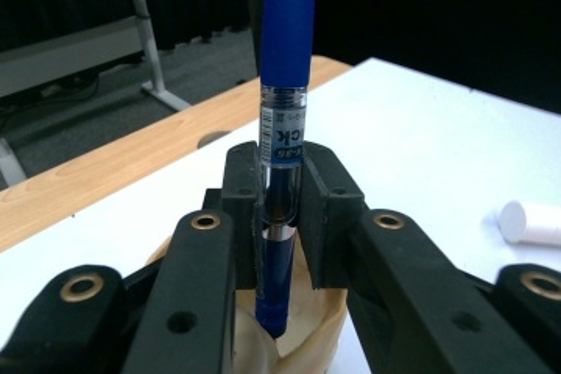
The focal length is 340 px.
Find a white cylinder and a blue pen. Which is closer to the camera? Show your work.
White cylinder: pixel (541, 226), depth ≈ 20.4 cm
Blue pen: pixel (282, 123), depth ≈ 7.7 cm
Depths: 7.7 < 20.4
Closer to the camera: blue pen
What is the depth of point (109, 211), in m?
0.251
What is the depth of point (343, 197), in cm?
7.5
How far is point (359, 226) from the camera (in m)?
0.073
